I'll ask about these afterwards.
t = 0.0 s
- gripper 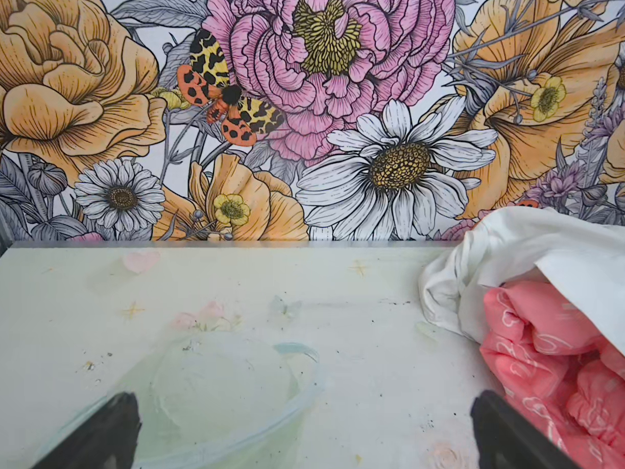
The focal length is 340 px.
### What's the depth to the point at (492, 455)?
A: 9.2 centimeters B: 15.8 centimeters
A

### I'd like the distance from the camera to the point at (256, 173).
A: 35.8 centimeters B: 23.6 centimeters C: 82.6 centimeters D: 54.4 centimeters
D

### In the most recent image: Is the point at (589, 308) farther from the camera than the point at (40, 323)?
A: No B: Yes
A

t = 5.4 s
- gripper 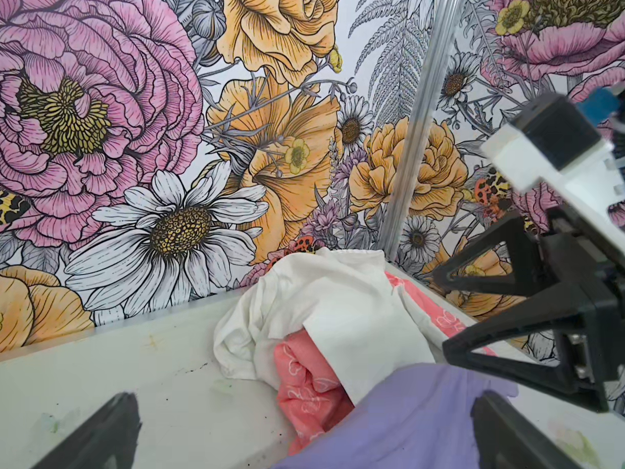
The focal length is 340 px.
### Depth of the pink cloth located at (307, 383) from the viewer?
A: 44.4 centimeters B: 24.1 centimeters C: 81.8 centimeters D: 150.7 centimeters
A

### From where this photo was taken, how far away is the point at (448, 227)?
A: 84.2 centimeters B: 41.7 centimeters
A

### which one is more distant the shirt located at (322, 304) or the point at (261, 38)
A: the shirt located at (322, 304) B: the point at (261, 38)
B

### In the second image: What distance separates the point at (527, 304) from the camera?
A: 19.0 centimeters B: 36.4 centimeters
A

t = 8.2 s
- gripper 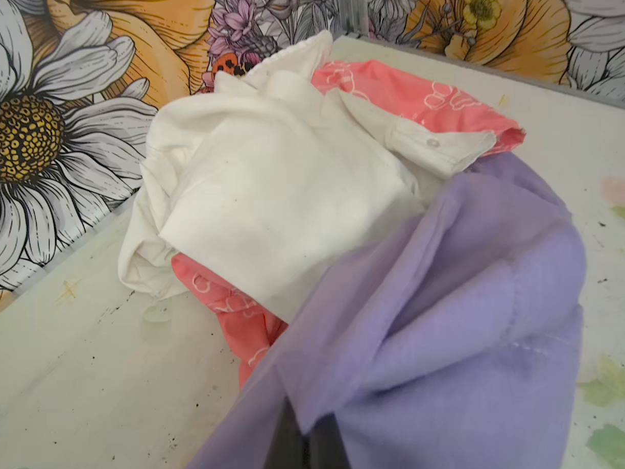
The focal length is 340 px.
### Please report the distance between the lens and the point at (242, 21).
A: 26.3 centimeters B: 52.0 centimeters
B

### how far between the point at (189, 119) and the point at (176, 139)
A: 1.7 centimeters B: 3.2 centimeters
B

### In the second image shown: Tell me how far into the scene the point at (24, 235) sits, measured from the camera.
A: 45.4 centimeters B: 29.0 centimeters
A

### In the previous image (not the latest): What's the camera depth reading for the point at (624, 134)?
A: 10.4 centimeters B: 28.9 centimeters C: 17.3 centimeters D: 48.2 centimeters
C

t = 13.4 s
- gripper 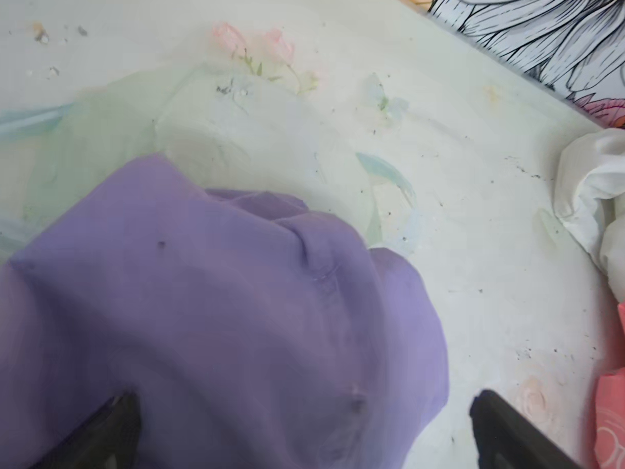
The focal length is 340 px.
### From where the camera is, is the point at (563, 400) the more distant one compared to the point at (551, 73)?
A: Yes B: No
B

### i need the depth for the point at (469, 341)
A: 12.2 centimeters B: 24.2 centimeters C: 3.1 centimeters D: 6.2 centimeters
B

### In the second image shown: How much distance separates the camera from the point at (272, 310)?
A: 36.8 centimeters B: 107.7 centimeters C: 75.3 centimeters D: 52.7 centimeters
D

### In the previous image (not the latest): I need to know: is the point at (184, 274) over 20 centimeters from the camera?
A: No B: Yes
B

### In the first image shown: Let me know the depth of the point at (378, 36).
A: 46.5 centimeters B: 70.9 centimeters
A

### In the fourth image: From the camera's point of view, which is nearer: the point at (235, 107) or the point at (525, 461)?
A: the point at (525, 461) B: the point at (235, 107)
A

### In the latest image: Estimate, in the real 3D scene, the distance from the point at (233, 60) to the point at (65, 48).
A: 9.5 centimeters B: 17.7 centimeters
A

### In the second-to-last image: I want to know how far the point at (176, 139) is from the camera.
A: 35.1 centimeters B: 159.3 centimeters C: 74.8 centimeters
A

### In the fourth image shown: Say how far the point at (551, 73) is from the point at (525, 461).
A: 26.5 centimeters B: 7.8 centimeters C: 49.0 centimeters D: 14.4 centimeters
C

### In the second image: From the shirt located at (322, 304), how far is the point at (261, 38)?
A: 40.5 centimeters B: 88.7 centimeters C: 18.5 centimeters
A

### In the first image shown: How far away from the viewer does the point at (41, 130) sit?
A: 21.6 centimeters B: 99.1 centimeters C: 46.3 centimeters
C

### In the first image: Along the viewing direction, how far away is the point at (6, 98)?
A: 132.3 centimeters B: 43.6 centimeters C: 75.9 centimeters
B

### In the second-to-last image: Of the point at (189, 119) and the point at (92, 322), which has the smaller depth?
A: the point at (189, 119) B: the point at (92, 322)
A

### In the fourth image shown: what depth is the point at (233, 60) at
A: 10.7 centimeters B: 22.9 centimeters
B

